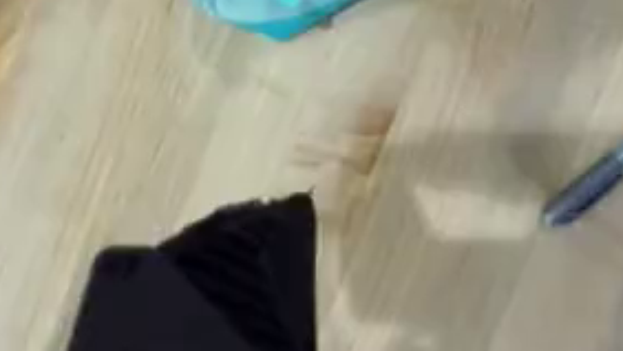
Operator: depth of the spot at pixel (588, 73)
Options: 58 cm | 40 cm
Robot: 40 cm
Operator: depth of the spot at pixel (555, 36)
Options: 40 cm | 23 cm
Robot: 40 cm
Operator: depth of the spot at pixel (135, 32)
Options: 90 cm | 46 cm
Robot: 46 cm
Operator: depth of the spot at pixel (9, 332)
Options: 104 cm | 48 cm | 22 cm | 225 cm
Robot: 48 cm
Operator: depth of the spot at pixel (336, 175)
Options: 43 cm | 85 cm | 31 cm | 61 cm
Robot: 43 cm
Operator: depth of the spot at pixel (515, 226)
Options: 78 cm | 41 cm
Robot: 41 cm
